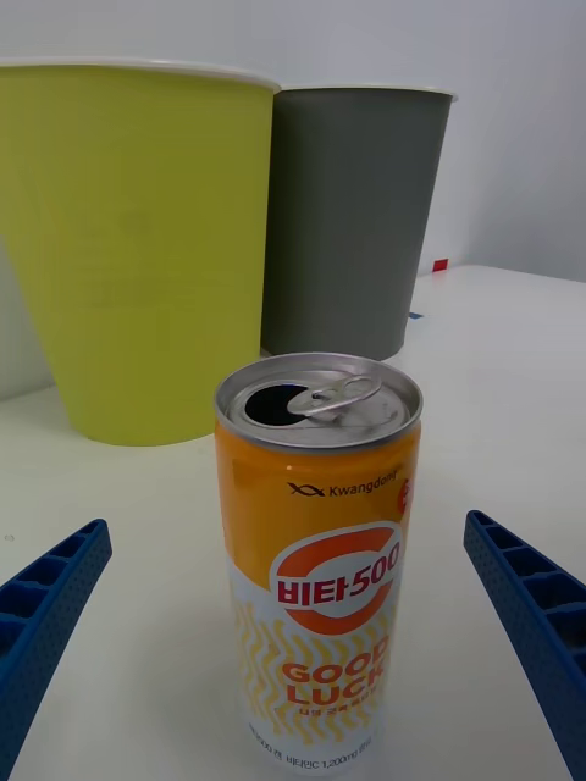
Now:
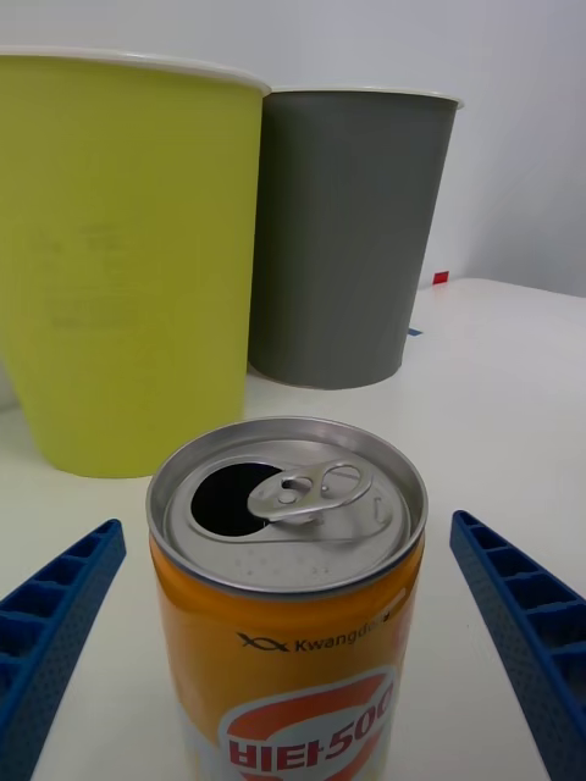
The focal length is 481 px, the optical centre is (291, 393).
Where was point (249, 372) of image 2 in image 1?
[262, 352]
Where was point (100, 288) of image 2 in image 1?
[134, 269]
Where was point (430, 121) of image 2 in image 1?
[426, 114]
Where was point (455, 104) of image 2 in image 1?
[450, 97]
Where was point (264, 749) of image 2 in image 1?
[304, 585]
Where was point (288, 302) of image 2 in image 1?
[297, 285]
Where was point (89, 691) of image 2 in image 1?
[140, 609]
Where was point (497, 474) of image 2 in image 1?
[492, 436]
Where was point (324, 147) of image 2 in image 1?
[329, 140]
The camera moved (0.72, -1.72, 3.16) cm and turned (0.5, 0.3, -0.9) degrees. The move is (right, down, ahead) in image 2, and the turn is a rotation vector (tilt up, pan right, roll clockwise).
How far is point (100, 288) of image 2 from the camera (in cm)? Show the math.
In image 1: (134, 269)
Lens distortion: small
Corrected for the turn = (134, 269) rotated by (-0.5, -0.3, 0.9) degrees = (133, 271)
Parallax in x = 133 − 100 = 33 px
Pixels from centre = 133 − 291 = -158 px
Depth = (focal length × move right − pixels from centre × move ahead) / parallax = (481 × 0.72 − (-158) × 3.16) / 33 = (346.32 − (-499.28)) / 33 = 845.6 / 33 = 25.6 cm
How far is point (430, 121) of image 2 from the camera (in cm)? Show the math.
In image 1: (426, 114)
Lens distortion: small
Corrected for the turn = (426, 114) rotated by (-0.5, -0.3, 0.9) degrees = (427, 122)
Parallax in x = 427 − 430 = -3 px, too small to triangulate
Depth by eye ≈ 34.2 cm
